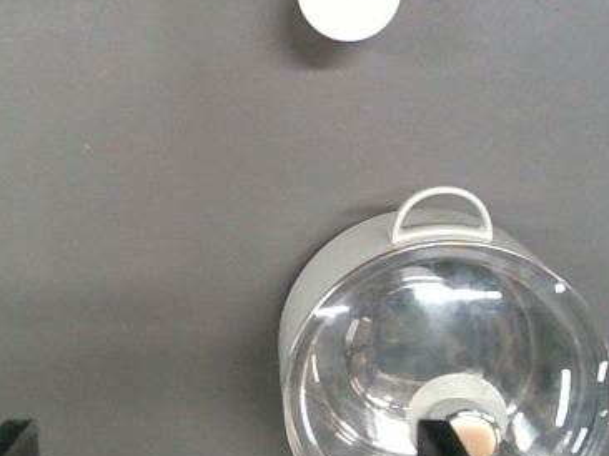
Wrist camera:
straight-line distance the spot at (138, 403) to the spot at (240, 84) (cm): 31.6
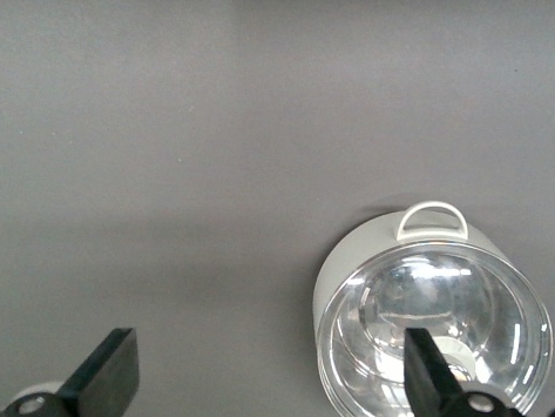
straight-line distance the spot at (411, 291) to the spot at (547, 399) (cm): 26.1
